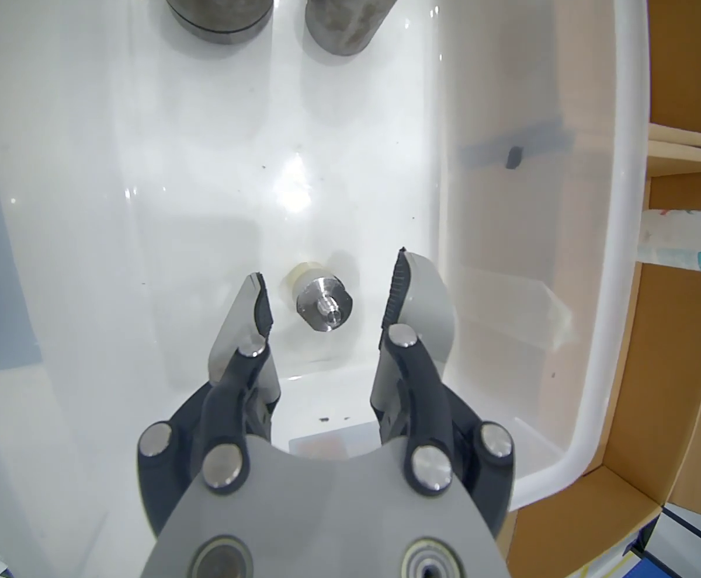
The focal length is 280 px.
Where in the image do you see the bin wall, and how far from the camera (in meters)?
(619, 209), 0.090 meters

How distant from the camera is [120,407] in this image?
0.15 metres

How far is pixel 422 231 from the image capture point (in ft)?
0.59

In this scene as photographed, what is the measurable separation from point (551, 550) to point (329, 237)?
1.111ft

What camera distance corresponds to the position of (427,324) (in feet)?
0.33

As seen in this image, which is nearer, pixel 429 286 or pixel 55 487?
pixel 429 286

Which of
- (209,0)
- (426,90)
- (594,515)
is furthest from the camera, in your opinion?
(594,515)

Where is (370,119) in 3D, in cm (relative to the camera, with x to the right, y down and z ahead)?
(1.0, -9.6, 15.3)

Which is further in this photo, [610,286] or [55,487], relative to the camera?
[55,487]

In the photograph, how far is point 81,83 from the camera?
109mm

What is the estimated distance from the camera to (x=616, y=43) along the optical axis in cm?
7.8

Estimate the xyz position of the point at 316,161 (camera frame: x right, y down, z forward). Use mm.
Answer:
(-20, -71, 151)

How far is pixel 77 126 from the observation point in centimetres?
11.4

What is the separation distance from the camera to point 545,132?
0.11 m

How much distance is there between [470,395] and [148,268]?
0.20 meters

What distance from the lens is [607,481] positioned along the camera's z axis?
11.53 inches

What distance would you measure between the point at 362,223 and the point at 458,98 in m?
0.09

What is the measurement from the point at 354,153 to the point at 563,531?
38.0 centimetres
